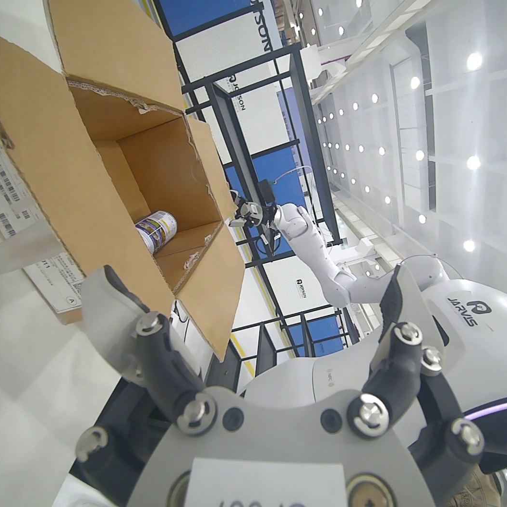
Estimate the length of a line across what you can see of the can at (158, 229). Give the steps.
Real size ~ 6.0 cm
Endpoints: (150, 215), (167, 243)
Size in pixels = sqrt((167 - 150)**2 + (243 - 215)**2) = 33 px
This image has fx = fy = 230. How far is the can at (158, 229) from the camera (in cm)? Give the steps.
Depth = focal length * real size / size in pixels = 230 * 6.0 / 33 = 41.8 cm
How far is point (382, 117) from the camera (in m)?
5.149
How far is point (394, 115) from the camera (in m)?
4.815
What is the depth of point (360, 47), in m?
4.208
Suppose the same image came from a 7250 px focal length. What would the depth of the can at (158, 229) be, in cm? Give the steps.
Depth = focal length * real size / size in pixels = 7250 * 6.0 / 33 = 1318.2 cm
